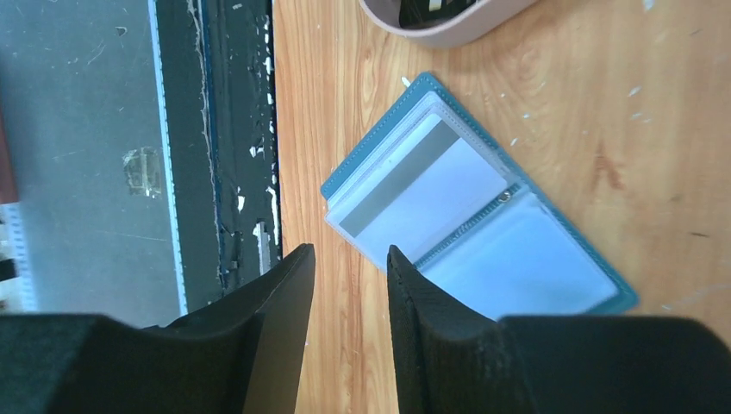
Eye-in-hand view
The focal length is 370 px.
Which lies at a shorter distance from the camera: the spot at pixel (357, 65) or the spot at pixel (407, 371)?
The spot at pixel (407, 371).
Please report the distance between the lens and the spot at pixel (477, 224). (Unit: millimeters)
199 millimeters.
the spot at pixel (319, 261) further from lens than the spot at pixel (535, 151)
Yes.
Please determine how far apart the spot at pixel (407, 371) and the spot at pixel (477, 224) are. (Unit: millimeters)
135 millimeters.
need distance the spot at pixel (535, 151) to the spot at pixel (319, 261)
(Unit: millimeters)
160 millimeters.
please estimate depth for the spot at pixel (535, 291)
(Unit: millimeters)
189 millimeters.
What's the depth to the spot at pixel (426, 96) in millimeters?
200 millimeters.
